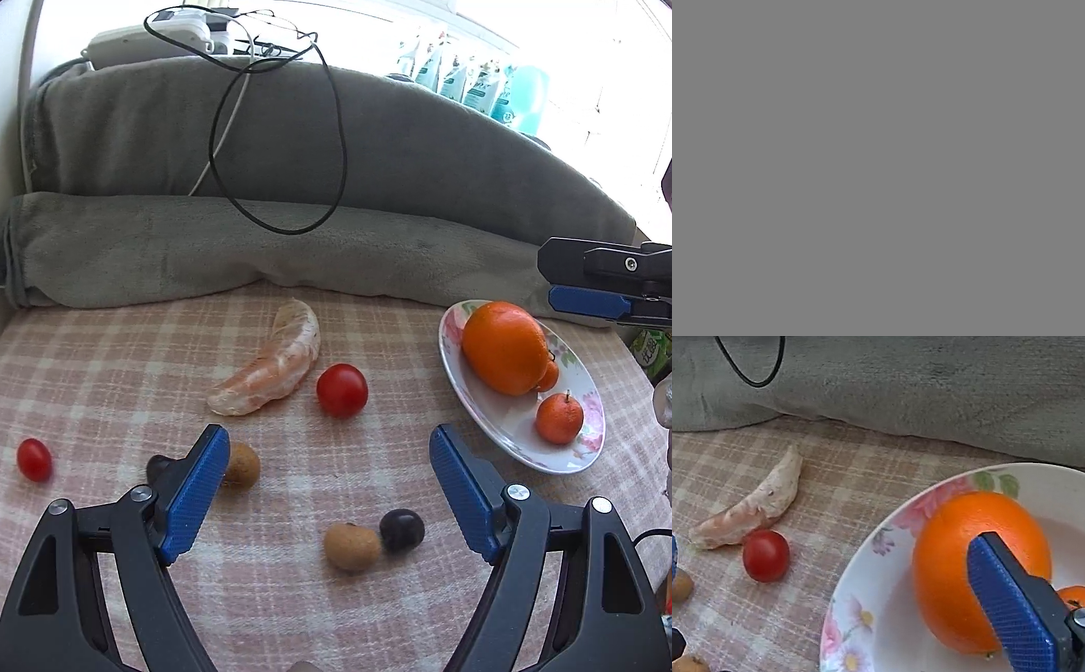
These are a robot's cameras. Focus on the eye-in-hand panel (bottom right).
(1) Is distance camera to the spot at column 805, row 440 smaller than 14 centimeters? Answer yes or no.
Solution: no
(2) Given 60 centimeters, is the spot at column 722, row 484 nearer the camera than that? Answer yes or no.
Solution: yes
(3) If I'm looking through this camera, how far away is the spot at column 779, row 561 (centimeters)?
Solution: ~24.2 centimeters
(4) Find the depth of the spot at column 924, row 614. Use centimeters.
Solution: ~17.5 centimeters
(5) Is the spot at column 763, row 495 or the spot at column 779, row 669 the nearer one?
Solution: the spot at column 779, row 669
